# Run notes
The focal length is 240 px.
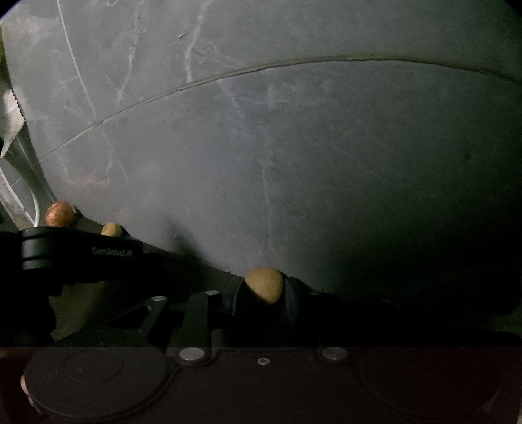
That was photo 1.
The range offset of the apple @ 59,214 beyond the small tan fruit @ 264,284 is 7.4 inches.
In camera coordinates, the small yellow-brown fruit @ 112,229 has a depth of 10.4 inches.
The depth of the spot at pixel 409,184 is 3.3 inches.
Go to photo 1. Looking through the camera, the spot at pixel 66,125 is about 7.1 inches away.
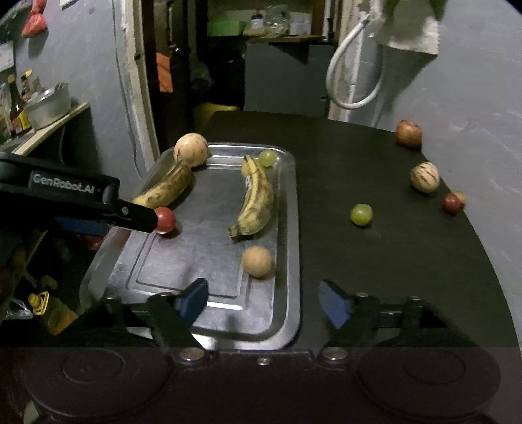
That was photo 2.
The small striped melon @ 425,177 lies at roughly 12.3 inches from the camera.
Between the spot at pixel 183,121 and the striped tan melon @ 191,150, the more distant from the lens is the spot at pixel 183,121.
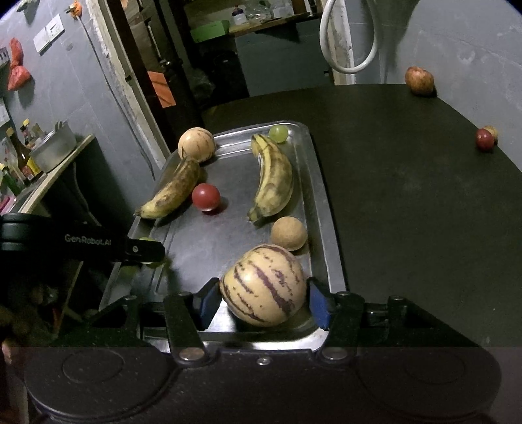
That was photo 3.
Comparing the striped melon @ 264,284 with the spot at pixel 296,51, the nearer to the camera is the striped melon @ 264,284.
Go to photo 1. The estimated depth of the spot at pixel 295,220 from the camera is 5.1 inches.
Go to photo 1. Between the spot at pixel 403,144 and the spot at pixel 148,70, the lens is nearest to the spot at pixel 403,144.
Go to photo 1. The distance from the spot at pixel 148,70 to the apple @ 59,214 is 15.3 inches.
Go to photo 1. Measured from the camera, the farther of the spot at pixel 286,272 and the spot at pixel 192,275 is the spot at pixel 192,275.
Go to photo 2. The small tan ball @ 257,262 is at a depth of 8.3 inches.
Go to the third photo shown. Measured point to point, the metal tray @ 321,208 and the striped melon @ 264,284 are 4.4 inches apart.
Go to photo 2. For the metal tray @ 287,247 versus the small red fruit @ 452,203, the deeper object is the small red fruit.
